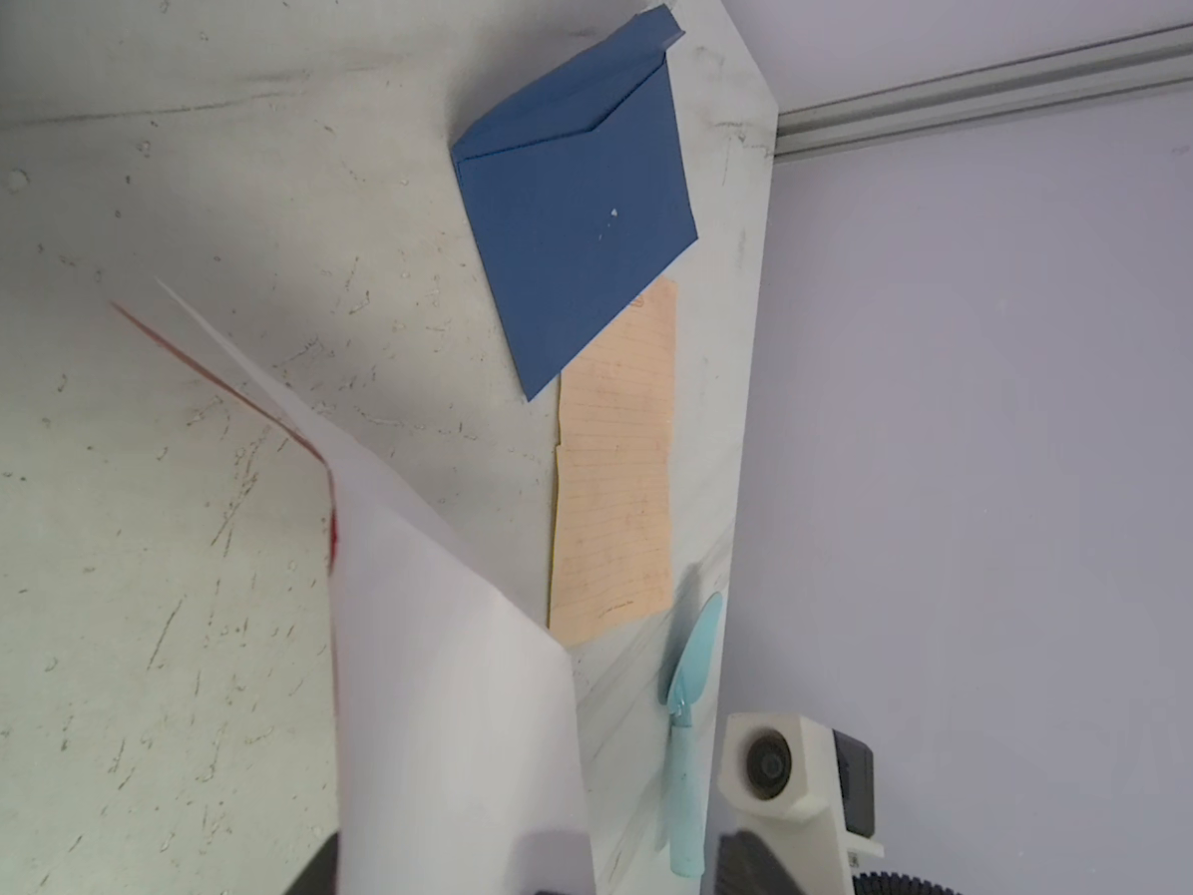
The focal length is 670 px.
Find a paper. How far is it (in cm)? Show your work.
Location: (611, 580)
Edge pixels: (610, 628), (613, 322)
Apparent size = √((613 − 610)² + (628 − 322)²) = 306 px
Real size ≈ 17.7 cm
Distance from the camera = focal length × real size ÷ apparent size = 670 × 17.7 ÷ 306 = 38.8 cm
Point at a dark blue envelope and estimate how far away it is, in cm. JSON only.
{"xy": [572, 177], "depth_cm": 34.6}
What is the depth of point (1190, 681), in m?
0.476
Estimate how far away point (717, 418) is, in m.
0.547
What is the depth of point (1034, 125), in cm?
54.6
